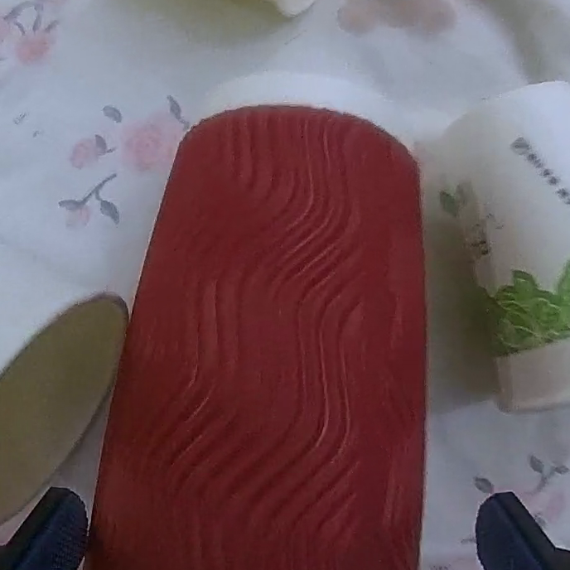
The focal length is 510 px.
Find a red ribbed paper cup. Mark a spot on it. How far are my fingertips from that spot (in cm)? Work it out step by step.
Where the fingertips would meet: at (279, 489), depth: about 13.1 cm
Red ribbed paper cup: at (251, 569), depth: about 8.1 cm
Forward = object depth - fingertip depth = 8.1 - 13.1 = -5.0 cm
Right of the fingertips: about -0.5 cm
Down from the fingertips: about 0.1 cm
Total distance = sqrt(forward^2 + right^2 + down^2) = sqrt((-5.0)^2 + (-0.5)^2 + 0.1^2) = 5.0 cm
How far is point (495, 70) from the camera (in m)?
0.151
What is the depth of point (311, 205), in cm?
9.3
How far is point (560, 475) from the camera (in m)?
0.166
